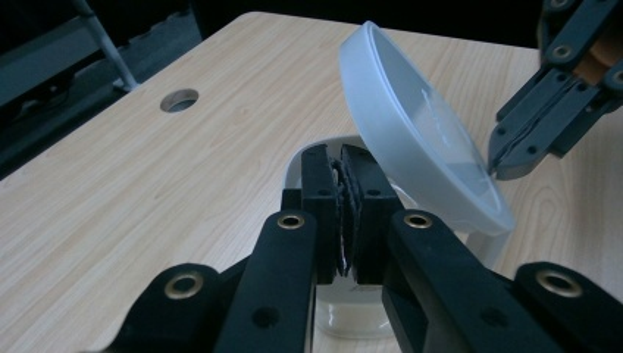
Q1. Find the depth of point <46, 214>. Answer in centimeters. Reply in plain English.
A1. The estimated depth of point <46, 214> from the camera is 30.1 cm.

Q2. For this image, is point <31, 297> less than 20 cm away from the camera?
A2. no

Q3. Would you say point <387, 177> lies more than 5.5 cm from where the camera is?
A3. yes

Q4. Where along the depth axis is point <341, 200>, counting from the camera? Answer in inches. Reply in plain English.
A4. The estimated depth of point <341, 200> from the camera is 3.8 in.

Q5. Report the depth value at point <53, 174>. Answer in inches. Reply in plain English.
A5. Looking through the camera, point <53, 174> is about 13.2 in away.

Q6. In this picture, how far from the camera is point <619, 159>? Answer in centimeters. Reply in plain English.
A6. Measured from the camera, point <619, 159> is 26.2 cm away.

